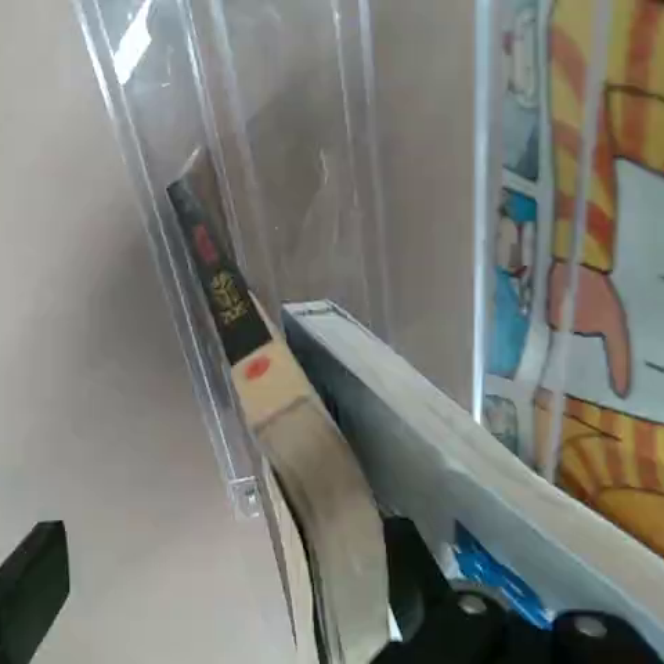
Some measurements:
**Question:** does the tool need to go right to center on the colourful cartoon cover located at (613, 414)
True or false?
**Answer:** true

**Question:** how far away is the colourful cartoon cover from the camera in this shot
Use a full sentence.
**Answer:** The camera is separated from the colourful cartoon cover by 0.101m.

